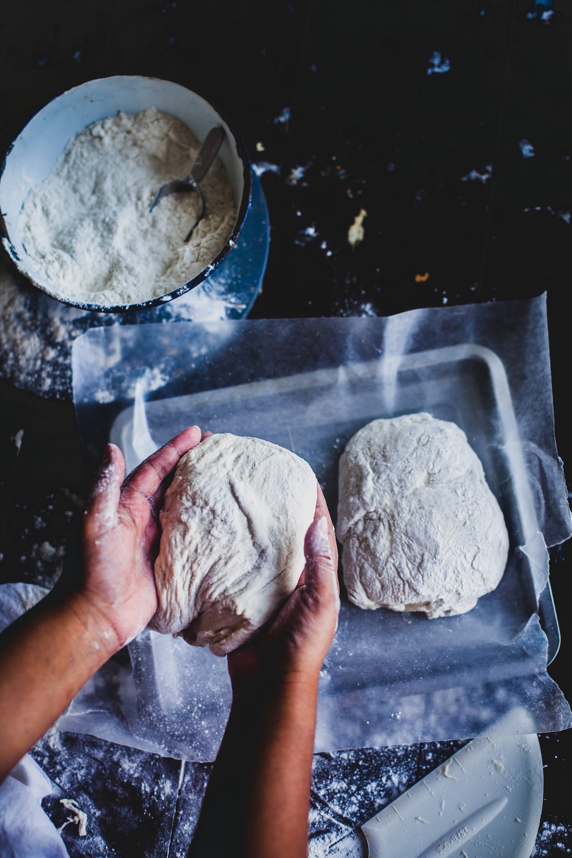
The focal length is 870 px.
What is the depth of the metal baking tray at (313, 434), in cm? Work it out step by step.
Opposite edges: (110, 440), (525, 440)
True span ≈ 35.9 cm
Apparent span = 525 - 110 = 415 px
Distance = focal length × true span / apparent span = 870 × 35.9 / 415 = 75.3 cm
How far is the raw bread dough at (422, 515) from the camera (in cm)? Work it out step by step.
Opposite edges: (427, 413), (427, 616)
True span ≈ 16.3 cm
Apparent span = 616 - 413 = 203 px
Distance = focal length × true span / apparent span = 870 × 16.3 / 203 = 69.9 cm
